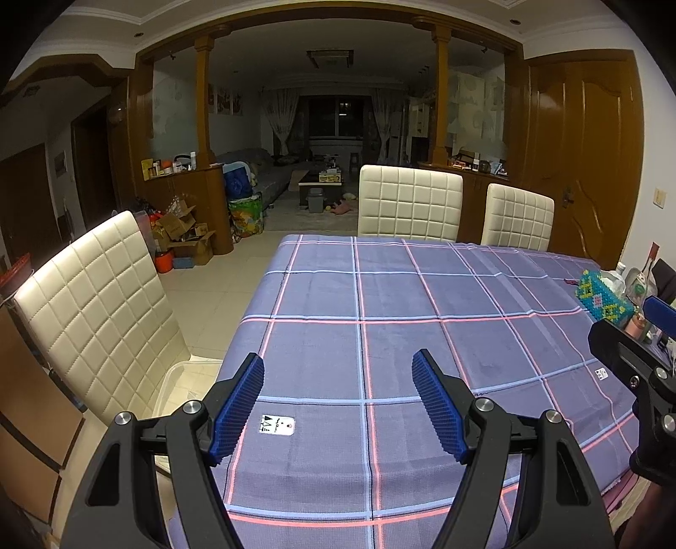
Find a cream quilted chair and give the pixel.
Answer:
[97, 308]

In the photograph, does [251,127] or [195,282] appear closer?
[195,282]

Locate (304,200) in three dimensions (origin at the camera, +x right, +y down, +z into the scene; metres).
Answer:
(-0.479, -1.205, 3.487)

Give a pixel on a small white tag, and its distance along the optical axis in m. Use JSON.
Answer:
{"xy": [277, 425], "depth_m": 0.284}

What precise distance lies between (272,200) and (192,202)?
1.822 m

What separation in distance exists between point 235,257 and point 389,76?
4721 mm

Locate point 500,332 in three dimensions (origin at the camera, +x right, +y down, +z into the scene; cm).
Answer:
(31.0, 8.7, 42.5)

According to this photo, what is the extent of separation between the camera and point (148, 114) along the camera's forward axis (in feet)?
5.366

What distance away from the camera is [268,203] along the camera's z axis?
11.565ft

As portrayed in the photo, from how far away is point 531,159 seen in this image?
1.545 metres

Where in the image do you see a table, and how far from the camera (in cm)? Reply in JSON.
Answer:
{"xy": [423, 304], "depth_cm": 49.9}

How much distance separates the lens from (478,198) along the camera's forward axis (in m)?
1.953

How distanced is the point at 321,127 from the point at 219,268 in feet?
14.955

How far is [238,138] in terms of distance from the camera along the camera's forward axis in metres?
4.042

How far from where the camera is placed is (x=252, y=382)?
102mm

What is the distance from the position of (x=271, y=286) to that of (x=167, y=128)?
100.21 inches

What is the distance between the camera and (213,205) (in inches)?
82.49

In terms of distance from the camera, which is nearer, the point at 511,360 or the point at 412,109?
the point at 511,360

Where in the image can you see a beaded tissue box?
(602, 301)

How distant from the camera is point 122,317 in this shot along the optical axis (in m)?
0.450

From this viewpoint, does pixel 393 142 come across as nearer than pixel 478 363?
No
